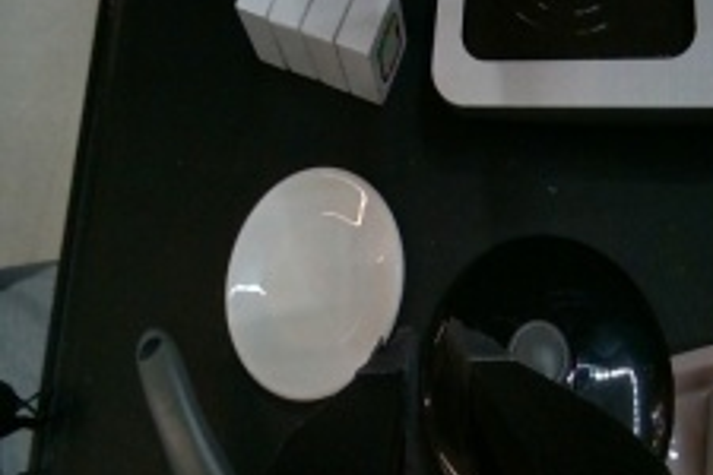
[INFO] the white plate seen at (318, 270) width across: 9.9 cm.
